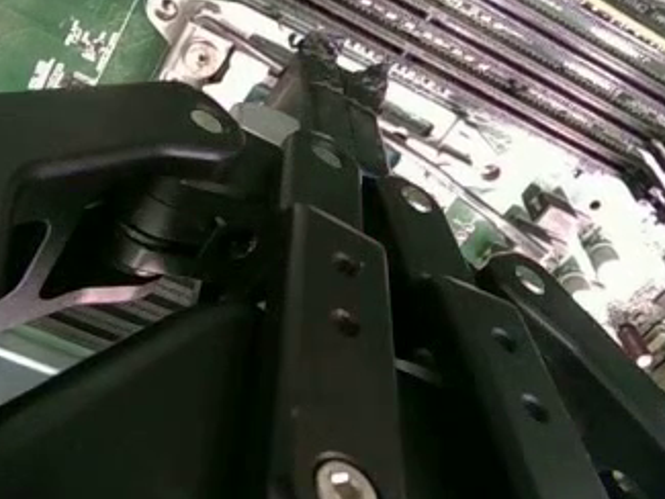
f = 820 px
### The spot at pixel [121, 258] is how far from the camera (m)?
~0.105m.

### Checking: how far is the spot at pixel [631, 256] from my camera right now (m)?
~0.238m.

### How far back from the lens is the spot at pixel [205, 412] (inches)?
~2.9in.

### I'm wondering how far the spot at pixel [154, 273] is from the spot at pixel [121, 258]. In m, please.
~0.005m.

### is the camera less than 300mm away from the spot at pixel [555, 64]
Yep.

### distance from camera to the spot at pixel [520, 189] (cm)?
~22.2cm.

